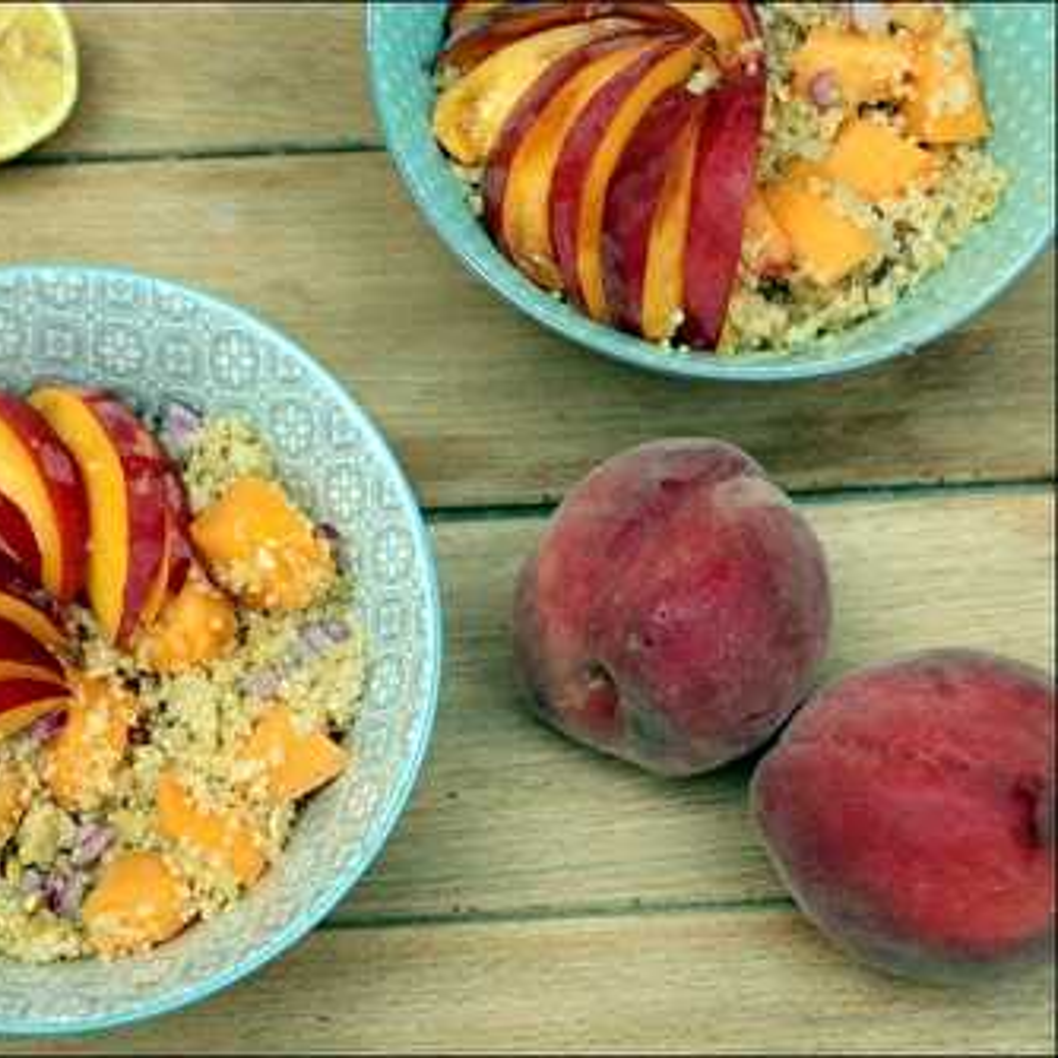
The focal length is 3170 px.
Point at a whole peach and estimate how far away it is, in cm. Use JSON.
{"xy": [673, 609], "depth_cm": 65.1}
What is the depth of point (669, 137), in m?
0.67
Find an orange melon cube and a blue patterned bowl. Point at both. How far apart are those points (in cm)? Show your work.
Orange melon cube: pixel (264, 546), depth ≈ 65.8 cm
Blue patterned bowl: pixel (17, 356), depth ≈ 67.7 cm
Difference across the image ≈ 6.7 cm
Depth difference = 67.7 − 65.8 = 1.9 cm
Total distance = √(difference across the image² + depth difference²) = √(6.7² + 1.9²) = 7.0 cm
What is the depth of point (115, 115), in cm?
73.3
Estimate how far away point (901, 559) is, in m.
0.71
